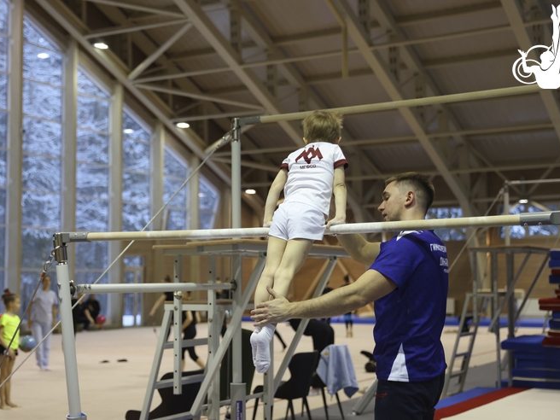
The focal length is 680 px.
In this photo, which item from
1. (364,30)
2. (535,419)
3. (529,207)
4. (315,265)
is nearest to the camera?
(535,419)

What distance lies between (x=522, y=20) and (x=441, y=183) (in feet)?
37.6

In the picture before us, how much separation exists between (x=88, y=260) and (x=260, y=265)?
1752 cm

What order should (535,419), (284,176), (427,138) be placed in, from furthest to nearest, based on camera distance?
(427,138) → (535,419) → (284,176)

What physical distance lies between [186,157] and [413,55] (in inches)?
402

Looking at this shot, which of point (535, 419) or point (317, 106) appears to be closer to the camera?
point (535, 419)

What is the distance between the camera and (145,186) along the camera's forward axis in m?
24.1

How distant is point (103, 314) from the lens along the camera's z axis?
73.3 feet

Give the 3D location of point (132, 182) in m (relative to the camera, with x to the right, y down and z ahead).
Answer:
(-5.15, -0.97, 23.55)

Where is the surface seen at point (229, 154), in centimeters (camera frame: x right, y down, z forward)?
(-195, -211, 2591)

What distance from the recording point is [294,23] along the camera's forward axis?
1843 cm

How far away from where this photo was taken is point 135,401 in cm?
852

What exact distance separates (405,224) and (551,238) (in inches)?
964

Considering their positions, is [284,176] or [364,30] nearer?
[284,176]

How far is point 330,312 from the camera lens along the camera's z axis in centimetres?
269

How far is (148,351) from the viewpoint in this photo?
49.4 feet

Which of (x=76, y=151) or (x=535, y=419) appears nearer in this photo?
(x=535, y=419)

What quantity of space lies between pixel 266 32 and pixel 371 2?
141 inches

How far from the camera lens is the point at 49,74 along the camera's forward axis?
20.6m

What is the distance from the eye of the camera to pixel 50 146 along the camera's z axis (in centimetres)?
2054

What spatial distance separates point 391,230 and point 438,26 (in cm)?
1549

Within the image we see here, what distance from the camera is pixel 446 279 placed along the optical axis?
3.04m

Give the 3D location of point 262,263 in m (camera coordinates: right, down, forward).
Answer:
(-0.14, 0.42, 5.27)
